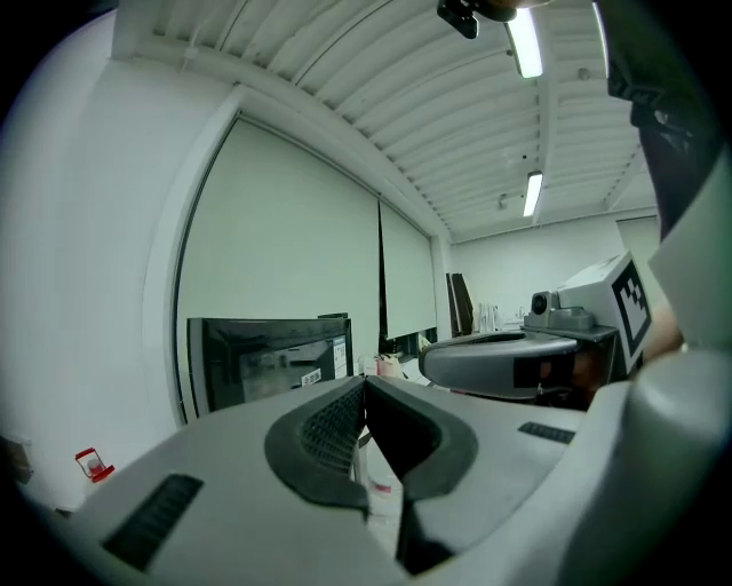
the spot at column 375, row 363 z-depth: 1.53 m
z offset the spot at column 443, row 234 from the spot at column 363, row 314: 1.86 m
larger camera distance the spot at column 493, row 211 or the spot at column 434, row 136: The spot at column 493, row 211
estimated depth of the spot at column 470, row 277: 3.78 m
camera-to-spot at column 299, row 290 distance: 1.21 m
